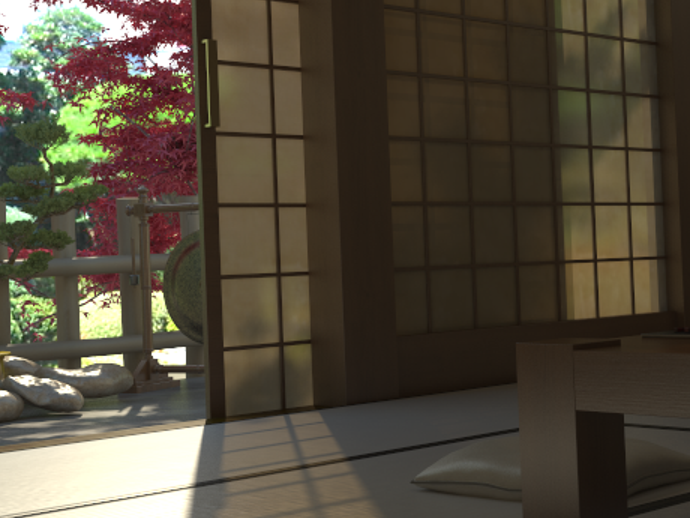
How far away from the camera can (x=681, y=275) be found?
6.06 meters

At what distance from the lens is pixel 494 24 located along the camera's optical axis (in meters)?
5.42

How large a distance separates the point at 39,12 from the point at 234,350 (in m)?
6.88

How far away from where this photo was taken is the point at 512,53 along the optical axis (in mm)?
5488

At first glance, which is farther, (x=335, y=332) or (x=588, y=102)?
(x=588, y=102)

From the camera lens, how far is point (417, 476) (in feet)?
9.54

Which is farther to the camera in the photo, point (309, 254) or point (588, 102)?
point (588, 102)

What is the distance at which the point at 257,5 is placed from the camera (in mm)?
4791

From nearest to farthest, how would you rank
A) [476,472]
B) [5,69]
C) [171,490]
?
1. [476,472]
2. [171,490]
3. [5,69]

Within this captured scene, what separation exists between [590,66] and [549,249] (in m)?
0.87

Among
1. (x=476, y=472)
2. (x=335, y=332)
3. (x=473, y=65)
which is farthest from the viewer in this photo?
(x=473, y=65)

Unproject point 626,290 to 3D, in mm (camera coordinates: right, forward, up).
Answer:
(1267, 5930, -142)

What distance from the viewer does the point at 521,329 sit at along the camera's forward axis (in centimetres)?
541

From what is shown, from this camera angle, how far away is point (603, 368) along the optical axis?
2159 mm

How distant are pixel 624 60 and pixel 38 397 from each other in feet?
9.80

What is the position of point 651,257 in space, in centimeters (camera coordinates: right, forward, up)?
(141, 605, 1)

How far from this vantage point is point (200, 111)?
461cm

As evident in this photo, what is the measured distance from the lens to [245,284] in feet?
15.5

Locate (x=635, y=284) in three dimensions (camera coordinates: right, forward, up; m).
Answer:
(1.32, 5.98, -0.12)

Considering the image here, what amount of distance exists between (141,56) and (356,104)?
16.2 feet

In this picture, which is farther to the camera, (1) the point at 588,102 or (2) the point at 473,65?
(1) the point at 588,102

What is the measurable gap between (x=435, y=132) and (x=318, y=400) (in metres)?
1.15

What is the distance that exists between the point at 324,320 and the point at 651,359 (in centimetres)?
279
